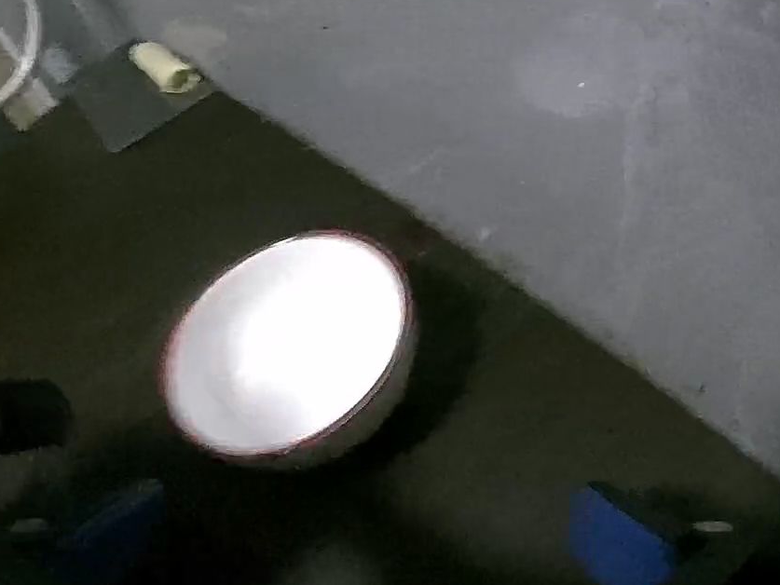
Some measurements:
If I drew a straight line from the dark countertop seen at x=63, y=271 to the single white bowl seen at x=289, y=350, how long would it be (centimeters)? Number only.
20.2
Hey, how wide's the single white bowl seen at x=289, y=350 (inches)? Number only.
3.3
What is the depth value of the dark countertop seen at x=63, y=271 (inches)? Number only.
14.1
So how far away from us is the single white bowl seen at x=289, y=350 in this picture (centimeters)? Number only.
22.2
